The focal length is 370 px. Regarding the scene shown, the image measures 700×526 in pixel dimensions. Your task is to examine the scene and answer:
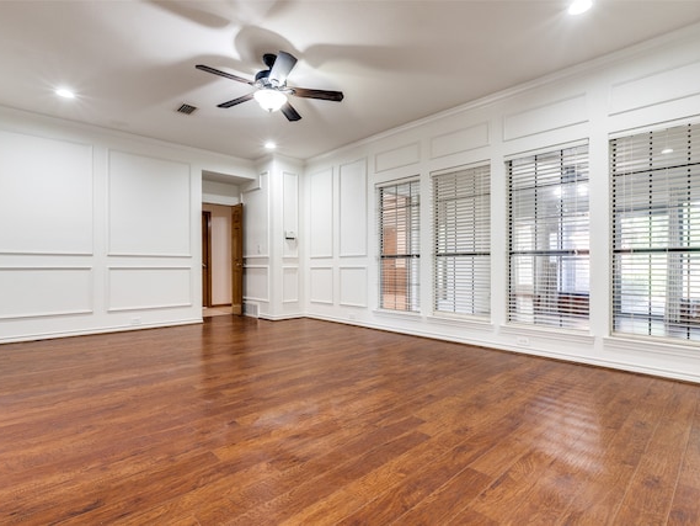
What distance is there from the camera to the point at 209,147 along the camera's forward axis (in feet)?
20.3

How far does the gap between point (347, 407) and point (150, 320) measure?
4485mm

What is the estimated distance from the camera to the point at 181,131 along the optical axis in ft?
17.9

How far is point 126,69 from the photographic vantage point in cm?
373

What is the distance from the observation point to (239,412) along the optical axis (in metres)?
2.41

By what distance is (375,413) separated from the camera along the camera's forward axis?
238 centimetres

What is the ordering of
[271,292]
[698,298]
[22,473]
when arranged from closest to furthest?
1. [22,473]
2. [698,298]
3. [271,292]

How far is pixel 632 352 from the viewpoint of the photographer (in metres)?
3.25

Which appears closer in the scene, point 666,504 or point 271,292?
point 666,504

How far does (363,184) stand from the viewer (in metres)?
5.88

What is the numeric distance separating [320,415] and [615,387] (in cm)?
236

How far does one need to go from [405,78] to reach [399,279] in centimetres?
268

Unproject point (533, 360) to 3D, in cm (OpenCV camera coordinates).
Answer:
(188, 100, 371)

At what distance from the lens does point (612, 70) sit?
3423 millimetres

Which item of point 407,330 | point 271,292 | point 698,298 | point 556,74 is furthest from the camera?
point 271,292

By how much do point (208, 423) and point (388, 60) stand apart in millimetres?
3450

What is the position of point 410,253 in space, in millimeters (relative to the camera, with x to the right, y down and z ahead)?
(873, -140, 5259)

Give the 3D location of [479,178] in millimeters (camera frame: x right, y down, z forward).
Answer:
(1590, -1041, 4465)

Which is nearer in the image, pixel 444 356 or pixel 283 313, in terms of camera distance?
pixel 444 356

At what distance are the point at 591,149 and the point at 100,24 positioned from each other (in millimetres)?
4511

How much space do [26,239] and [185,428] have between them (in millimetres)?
4330

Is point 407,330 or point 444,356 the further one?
point 407,330

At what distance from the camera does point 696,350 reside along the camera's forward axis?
2934mm
